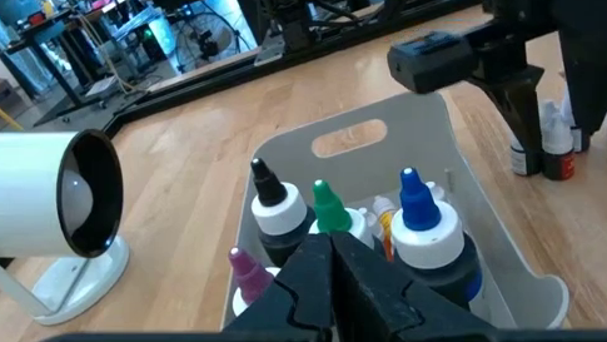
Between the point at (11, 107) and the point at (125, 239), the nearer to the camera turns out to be the point at (125, 239).
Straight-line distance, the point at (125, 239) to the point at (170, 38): 361 centimetres.
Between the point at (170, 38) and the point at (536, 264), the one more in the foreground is the point at (536, 264).
